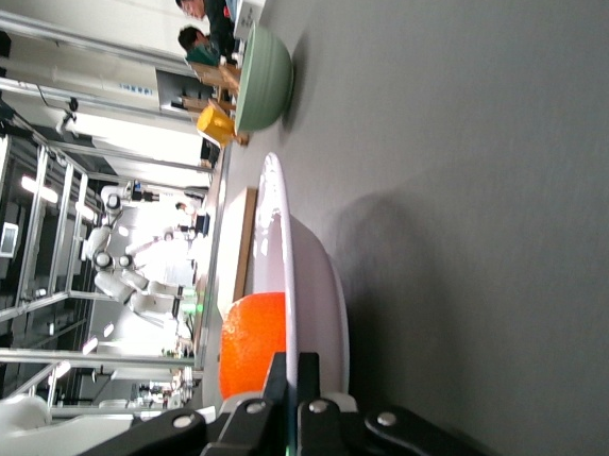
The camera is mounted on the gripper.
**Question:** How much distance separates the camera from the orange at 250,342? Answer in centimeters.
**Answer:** Close to 20 cm.

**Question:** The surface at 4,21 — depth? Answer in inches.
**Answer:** 49 in from the camera.

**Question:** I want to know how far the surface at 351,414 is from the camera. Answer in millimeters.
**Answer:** Approximately 121 mm.

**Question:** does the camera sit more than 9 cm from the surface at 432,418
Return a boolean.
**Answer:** True

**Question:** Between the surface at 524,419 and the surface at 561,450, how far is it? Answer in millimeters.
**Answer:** approx 12 mm

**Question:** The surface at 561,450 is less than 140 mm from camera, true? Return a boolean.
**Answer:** True

